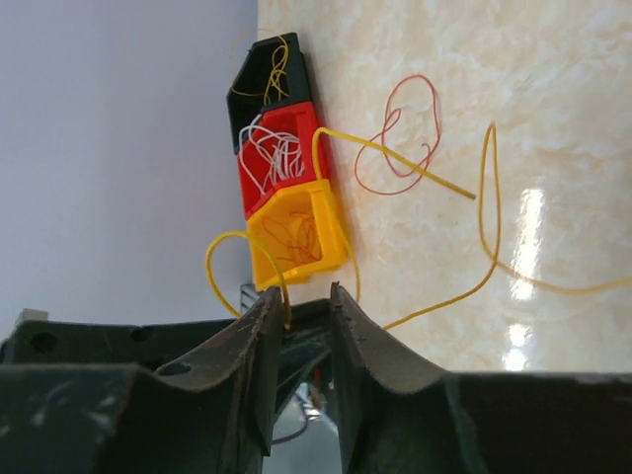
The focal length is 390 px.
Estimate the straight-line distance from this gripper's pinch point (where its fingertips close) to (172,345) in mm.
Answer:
57

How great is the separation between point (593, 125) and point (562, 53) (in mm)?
64

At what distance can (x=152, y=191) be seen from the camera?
0.758 metres

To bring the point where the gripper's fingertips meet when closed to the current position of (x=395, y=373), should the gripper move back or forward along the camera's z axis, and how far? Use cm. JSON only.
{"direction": "back", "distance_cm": 7.9}

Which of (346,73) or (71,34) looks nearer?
(346,73)

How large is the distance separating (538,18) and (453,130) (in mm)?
111

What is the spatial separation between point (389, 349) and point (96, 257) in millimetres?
770

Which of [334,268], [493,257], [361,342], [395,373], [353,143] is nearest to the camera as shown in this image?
[395,373]

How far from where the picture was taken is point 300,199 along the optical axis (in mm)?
560

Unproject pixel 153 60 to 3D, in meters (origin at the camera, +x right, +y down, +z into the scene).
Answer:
(-0.306, -0.339, 0.723)

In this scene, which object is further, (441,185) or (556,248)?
(441,185)

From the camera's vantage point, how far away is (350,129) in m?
0.526

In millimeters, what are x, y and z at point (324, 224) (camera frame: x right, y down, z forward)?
(11, -21, 518)

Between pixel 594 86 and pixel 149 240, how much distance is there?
0.735 m

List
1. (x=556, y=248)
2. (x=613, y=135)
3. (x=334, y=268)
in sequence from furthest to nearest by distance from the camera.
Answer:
(x=334, y=268) > (x=556, y=248) > (x=613, y=135)

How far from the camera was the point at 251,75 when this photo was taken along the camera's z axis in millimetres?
644

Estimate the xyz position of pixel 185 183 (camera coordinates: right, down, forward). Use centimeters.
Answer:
(-26.7, -11.7, 78.9)

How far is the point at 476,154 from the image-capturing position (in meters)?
0.363

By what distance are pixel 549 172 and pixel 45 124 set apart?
0.747m

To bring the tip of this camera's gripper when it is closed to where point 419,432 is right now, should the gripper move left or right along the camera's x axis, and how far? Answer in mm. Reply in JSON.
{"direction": "right", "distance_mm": 16}

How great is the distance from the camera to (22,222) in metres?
0.655

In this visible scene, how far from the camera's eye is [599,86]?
0.902ft

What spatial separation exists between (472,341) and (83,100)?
72.5cm

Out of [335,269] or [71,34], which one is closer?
[335,269]

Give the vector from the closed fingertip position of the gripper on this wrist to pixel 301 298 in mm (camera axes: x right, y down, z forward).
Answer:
(-21, 80, 514)

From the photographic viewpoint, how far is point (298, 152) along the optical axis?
626 mm

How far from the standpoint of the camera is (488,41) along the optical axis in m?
0.346
